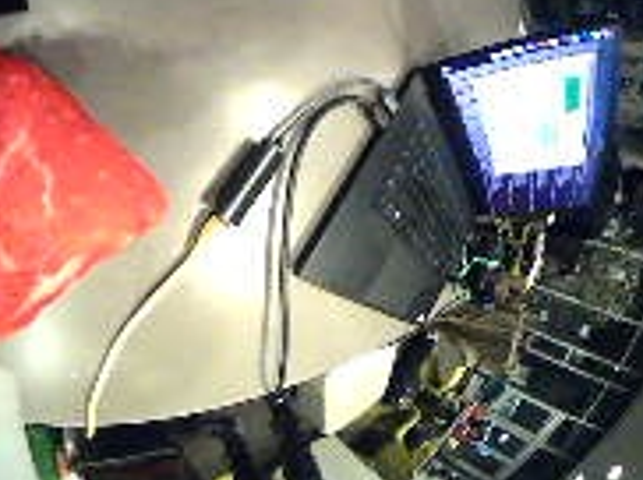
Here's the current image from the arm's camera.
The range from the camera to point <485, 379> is 489.7 cm.
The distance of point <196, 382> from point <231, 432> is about 127.7 cm.
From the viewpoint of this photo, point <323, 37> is 17.8 cm away.
